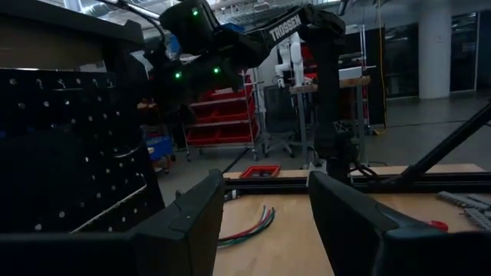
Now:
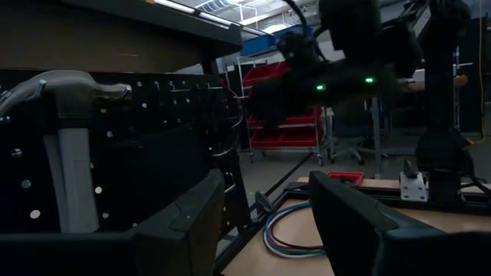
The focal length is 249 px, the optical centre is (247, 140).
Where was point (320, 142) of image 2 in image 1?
[254, 137]
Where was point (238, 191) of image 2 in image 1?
[153, 191]
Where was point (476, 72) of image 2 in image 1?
[379, 73]
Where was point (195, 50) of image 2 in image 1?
[87, 46]
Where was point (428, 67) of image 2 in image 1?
[320, 69]
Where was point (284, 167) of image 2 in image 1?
[221, 164]
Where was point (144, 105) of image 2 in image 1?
[21, 105]
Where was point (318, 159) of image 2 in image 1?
[253, 154]
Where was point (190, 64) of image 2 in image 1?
[91, 61]
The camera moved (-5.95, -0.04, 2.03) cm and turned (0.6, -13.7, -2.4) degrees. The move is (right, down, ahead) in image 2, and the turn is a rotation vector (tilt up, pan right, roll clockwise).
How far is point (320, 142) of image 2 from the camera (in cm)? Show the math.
Match in image 1: (254, 137)
Lens distortion: small
Corrected for the turn = (254, 137) rotated by (-0.6, 13.7, 2.4) degrees = (315, 141)
Shift in x = 315 - 320 = -5 px, too small to triangulate
Estimated depth ≈ 355.9 cm
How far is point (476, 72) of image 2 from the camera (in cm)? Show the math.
Match in image 1: (379, 73)
Lens distortion: small
Corrected for the turn = (379, 73) rotated by (-0.6, 13.7, 2.4) degrees = (471, 72)
Shift in x = 471 - 476 = -5 px, too small to triangulate
Estimated depth ≈ 299.4 cm
